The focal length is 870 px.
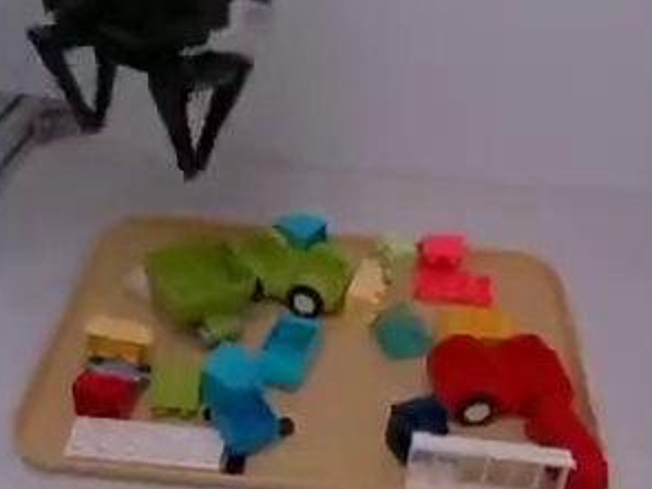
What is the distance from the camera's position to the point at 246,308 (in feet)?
2.169

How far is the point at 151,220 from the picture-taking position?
743mm

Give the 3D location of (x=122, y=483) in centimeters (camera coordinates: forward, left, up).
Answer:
(52.6, 12.4, -14.5)

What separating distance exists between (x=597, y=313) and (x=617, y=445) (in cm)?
14.2

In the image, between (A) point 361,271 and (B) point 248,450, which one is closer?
(B) point 248,450

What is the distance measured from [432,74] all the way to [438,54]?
0.064 feet

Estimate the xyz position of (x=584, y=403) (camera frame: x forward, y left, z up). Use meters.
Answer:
(0.604, -0.181, -0.111)

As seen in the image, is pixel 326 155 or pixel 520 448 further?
pixel 326 155

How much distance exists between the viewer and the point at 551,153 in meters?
0.826

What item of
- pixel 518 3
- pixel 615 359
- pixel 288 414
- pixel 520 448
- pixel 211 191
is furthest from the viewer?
pixel 211 191

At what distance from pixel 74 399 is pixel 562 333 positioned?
36.3cm

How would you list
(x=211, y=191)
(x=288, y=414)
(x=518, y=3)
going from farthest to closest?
(x=211, y=191) > (x=518, y=3) > (x=288, y=414)

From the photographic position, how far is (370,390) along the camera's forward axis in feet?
1.973

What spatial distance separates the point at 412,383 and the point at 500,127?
1.016ft

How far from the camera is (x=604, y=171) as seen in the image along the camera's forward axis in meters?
0.831

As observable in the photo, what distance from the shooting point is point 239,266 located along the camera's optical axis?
647mm

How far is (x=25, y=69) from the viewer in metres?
0.828

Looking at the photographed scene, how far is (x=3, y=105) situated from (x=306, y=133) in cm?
29.0

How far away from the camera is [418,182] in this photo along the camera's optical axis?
840 millimetres

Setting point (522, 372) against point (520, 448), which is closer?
point (520, 448)

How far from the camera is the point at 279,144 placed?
0.849 m

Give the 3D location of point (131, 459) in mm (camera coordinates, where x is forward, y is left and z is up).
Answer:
(528, 119, -131)

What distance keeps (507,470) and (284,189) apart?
37.5 centimetres
